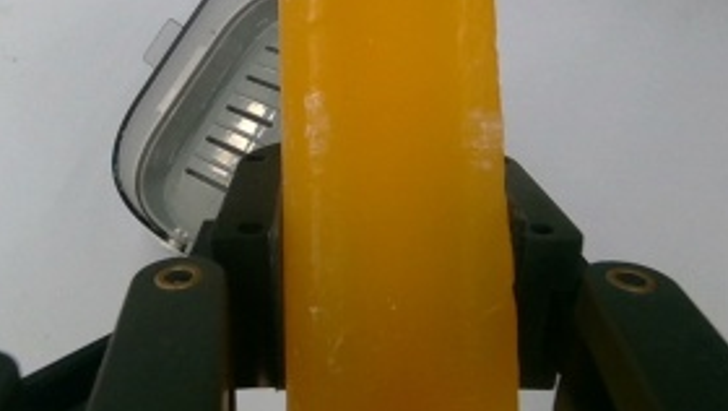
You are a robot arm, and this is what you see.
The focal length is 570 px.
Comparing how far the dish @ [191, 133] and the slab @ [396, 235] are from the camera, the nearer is the slab.
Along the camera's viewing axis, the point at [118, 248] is 25.9 cm out.
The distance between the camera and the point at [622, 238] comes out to 25.9 cm.
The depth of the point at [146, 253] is 25.8 cm.
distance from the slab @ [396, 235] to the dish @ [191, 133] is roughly 18.2 cm
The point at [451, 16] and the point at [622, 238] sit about 20.6 cm from each other.
